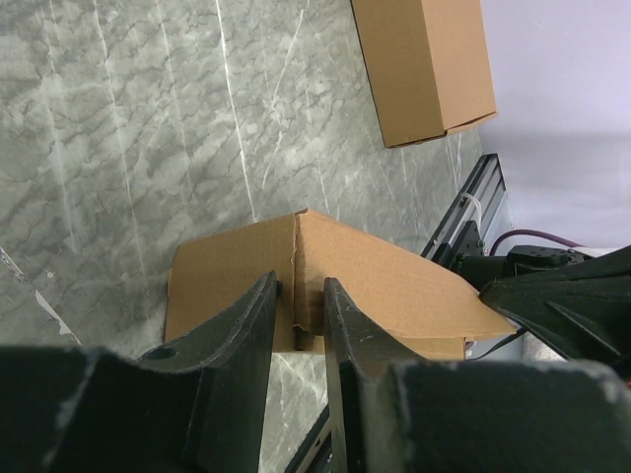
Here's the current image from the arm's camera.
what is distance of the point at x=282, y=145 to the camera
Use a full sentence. From where the picture was taken, the point at x=282, y=145 is about 10.8 in away.
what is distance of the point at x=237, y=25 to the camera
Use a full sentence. From where the picture was taken, the point at x=237, y=25 is about 9.8 in away.
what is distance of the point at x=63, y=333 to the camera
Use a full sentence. From where the picture was taken, the point at x=63, y=333 is about 6.6 in away.
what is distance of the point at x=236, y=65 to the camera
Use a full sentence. From where the picture was taken, the point at x=236, y=65 is about 9.7 in away.
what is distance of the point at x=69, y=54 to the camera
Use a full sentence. From where the picture was taken, the point at x=69, y=54 is about 6.8 in away.
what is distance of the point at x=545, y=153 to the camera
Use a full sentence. From where the picture was taken, the point at x=545, y=153 is about 24.4 in away.
